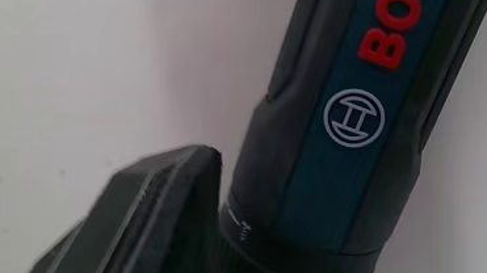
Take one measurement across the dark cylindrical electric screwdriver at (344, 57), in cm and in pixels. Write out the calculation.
True size ≈ 3.3 cm
Opposite edges: (287, 31), (443, 103)
Size in pixels = √((443 − 287)² + (103 − 31)²) = 172 px
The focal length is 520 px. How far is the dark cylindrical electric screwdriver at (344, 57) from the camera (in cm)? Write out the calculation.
Distance = focal length × true size ÷ size in pixels = 520 × 3.3 ÷ 172 = 10.0 cm
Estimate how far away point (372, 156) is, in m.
0.100
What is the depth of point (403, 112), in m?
0.099
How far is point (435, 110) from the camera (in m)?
0.103
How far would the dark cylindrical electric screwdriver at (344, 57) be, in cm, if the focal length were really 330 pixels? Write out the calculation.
Distance = focal length × true size ÷ size in pixels = 330 × 3.3 ÷ 172 = 6.3 cm
